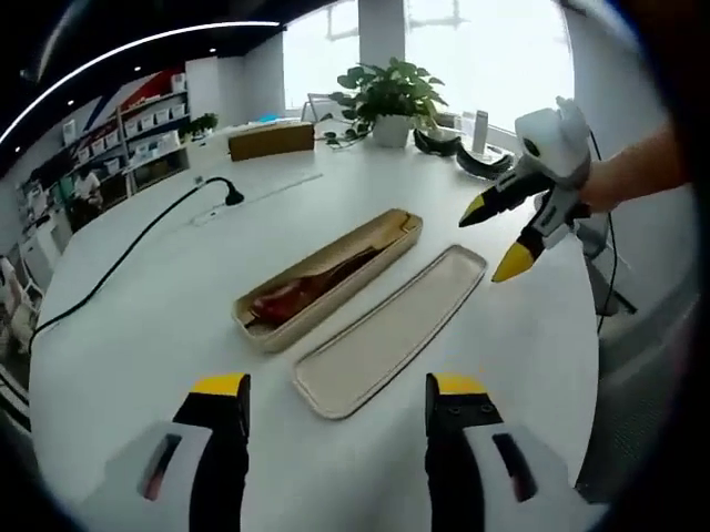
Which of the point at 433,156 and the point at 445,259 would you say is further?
the point at 433,156

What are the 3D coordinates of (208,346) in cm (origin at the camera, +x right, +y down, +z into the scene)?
(-11.8, 6.6, 16.6)

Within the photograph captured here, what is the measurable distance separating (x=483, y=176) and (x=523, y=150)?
17.28 inches

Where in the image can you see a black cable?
(141,237)

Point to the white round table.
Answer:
(145, 311)

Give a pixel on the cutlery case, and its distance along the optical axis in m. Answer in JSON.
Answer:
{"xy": [332, 277], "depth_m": 0.204}

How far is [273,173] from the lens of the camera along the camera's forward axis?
0.517m

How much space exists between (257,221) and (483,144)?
1049mm

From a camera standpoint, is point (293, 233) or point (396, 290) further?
point (293, 233)

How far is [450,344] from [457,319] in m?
0.028

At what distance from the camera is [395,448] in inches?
4.37

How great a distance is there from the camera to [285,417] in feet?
0.420

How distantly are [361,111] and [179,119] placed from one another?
211.83 inches

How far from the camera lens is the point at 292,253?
26.5cm

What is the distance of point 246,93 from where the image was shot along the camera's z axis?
4.190 metres

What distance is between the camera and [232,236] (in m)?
0.297

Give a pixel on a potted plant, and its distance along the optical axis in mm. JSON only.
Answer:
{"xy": [389, 106], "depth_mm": 675}

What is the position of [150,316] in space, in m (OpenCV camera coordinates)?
(-0.212, 0.052, 0.183)

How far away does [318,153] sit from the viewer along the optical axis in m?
0.676

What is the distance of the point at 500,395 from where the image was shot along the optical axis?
0.422 ft
